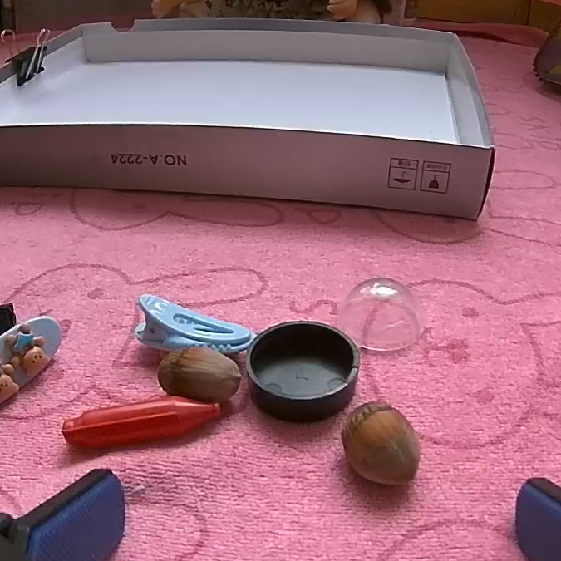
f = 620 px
Query: Suppose the picture is mirrored left-to-right. Is the hazelnut then to the left or right of the plain blue hair clip at (192, 327)?
Result: left
Query: With the camera turned upside down around its lens axis, which side of the binder clip at (26, 62) would the hazelnut be on, left or right?
Result: left
Query: To centre the plain blue hair clip at (192, 327), which direction would be productive to pan, left or right?
Result: left
Query: If you spun the picture half a turn, which of the binder clip at (26, 62) or the hazelnut would sit higher in the frame?
Result: the hazelnut
